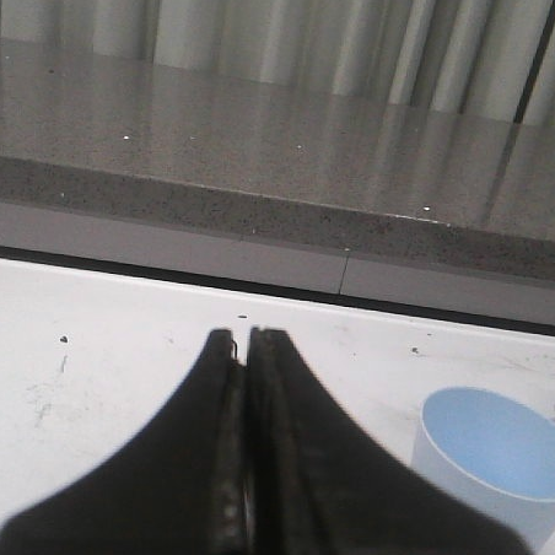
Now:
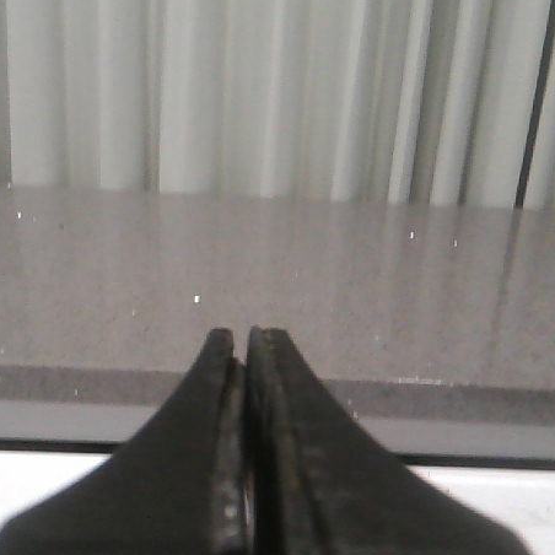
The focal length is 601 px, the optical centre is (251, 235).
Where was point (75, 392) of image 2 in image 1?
[61, 193]
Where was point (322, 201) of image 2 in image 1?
[322, 93]
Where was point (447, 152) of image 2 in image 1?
[455, 56]
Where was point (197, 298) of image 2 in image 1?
[192, 137]
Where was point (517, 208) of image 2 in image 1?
[516, 122]
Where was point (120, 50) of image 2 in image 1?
out of view
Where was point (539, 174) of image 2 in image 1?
[543, 90]
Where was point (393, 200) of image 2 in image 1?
[394, 101]
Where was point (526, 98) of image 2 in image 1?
[543, 7]
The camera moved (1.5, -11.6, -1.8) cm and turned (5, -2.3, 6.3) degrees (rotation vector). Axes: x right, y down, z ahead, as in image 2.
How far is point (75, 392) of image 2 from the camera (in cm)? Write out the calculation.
Same point in image 1: (61, 193)
Lens distortion: small
Corrected for the turn = (61, 193) rotated by (-5, 2.3, -6.3) degrees = (87, 265)
Shift in y = 265 - 392 = -127 px
Pixels from centre = 265 - 235 = 30 px
Depth = (focal length * move down - pixels from centre * move ahead) / shift = (601 * (-11.6) - 30 * (-1.8)) / (-127) = (-6971.6 - (-54)) / (-127) = -6917.6 / (-127) = 54.5 cm
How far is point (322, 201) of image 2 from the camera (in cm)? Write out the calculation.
Same point in image 1: (322, 93)
Lens distortion: small
Corrected for the turn = (322, 93) rotated by (-5, 2.3, -6.3) degrees = (332, 139)
Shift in y = 139 - 201 = -62 px
Pixels from centre = 139 - 235 = -96 px
Depth = (focal length * move down - pixels from centre * move ahead) / shift = (601 * (-11.6) - (-96) * (-1.8)) / (-62) = (-6971.6 - 172.8) / (-62) = -7144.4 / (-62) = 115.2 cm
